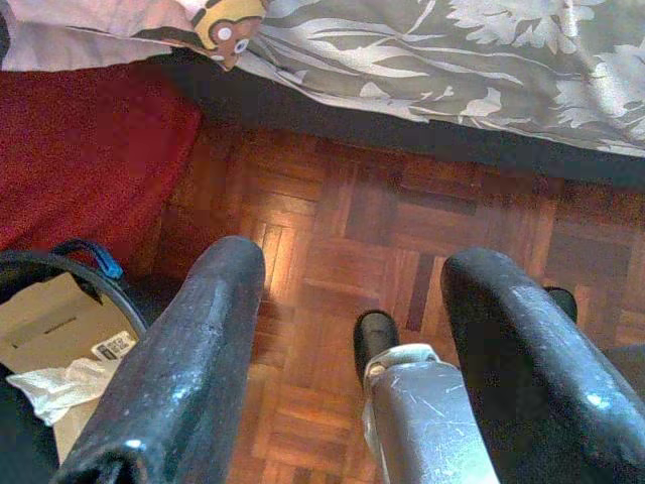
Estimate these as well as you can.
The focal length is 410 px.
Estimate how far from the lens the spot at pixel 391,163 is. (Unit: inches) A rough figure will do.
26 in
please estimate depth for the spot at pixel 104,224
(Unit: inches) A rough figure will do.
21 in
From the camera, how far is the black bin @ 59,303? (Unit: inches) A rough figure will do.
19 in
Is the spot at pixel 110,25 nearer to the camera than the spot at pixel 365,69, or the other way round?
The spot at pixel 110,25
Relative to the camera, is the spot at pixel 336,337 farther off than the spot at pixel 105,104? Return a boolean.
True
